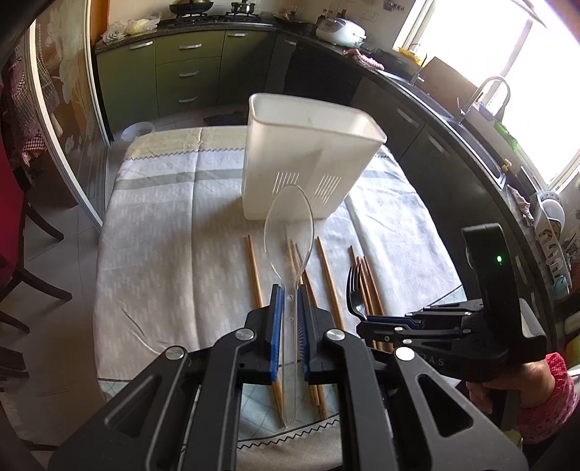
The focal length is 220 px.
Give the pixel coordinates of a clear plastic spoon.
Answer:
(288, 232)

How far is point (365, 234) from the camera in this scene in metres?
0.338

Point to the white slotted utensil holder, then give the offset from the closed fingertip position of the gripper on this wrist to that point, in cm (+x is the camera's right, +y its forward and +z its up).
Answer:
[309, 159], offset (2.1, 8.6, 11.4)

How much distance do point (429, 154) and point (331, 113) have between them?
2.460 feet

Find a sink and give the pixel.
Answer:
[469, 136]

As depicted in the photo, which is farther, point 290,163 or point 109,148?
point 109,148

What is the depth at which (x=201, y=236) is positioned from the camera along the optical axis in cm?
27.4

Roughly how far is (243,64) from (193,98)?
0.454m

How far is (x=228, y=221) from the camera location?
0.966 ft

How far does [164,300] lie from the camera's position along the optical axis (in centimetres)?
22.3

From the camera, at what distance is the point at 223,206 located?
305 millimetres

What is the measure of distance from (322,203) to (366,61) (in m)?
1.045

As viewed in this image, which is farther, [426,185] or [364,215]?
[426,185]

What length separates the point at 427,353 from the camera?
111mm

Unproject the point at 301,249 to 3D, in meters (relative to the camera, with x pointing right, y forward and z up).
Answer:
(0.007, 0.119, -0.006)

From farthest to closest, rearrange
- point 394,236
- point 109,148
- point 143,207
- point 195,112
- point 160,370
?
point 195,112
point 109,148
point 394,236
point 143,207
point 160,370

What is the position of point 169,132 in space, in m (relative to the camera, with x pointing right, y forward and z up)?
(-0.233, 0.359, 0.206)

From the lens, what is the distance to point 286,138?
0.187 m

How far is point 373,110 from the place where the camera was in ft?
2.860

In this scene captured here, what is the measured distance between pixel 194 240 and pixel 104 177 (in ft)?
4.122

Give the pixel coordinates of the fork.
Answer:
(353, 294)
